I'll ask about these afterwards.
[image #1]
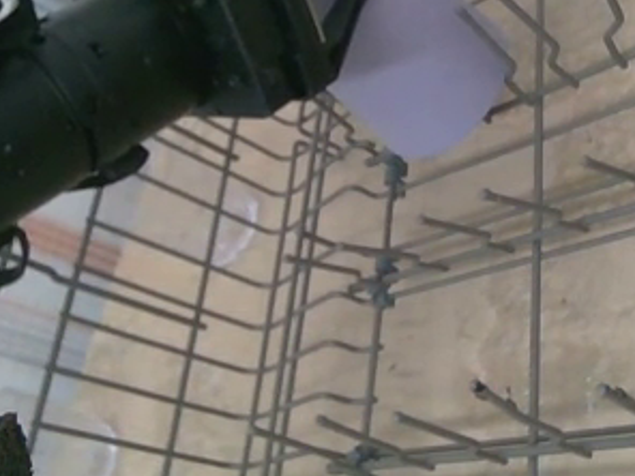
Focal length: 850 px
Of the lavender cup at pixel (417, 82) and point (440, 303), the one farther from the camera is point (440, 303).
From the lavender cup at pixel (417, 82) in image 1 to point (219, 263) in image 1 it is 353 mm.
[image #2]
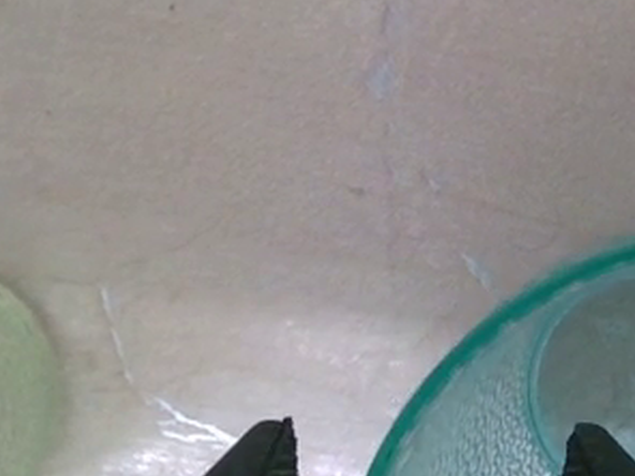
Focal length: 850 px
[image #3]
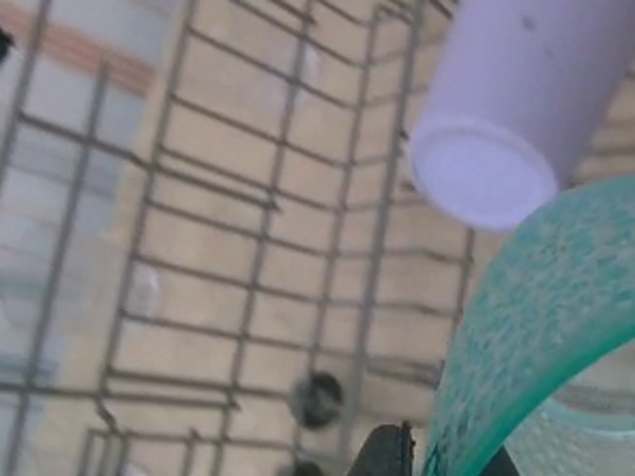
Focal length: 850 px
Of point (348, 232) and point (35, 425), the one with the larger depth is point (35, 425).
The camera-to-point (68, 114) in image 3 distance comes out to 822 mm.
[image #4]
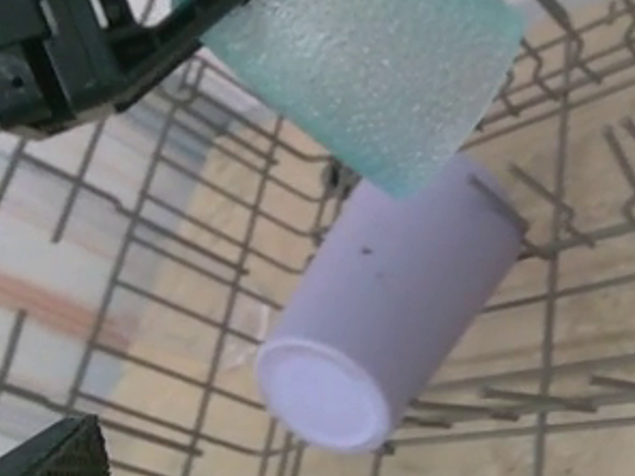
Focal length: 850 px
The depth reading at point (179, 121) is 955 mm.
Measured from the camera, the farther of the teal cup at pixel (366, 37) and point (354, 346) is point (354, 346).
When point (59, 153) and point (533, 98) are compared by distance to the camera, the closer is point (533, 98).
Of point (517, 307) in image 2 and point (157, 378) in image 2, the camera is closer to point (517, 307) in image 2.
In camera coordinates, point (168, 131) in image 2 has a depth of 186 mm.
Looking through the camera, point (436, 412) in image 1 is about 463 mm away.
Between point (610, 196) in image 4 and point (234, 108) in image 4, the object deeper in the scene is point (234, 108) in image 4.
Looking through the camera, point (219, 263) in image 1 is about 709 mm away.
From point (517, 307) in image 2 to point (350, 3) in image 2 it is 71 mm.
